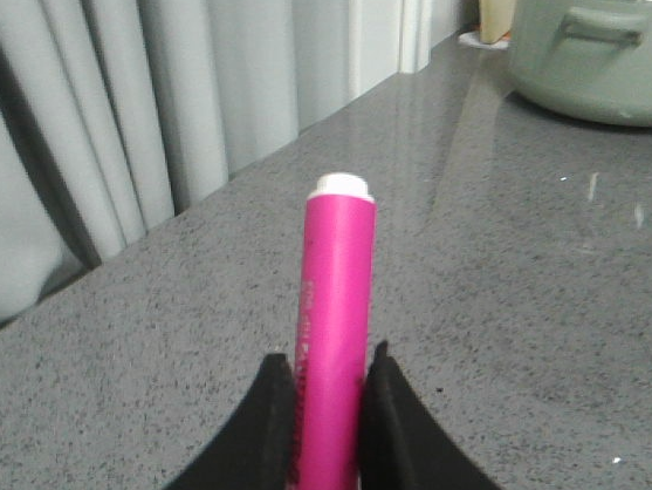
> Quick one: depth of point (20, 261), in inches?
16.3
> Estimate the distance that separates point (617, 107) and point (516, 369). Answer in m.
0.347
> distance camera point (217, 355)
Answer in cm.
34.0
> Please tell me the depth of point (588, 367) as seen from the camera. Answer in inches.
12.8
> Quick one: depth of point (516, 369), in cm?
32.4
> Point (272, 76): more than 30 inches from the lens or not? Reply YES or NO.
NO.
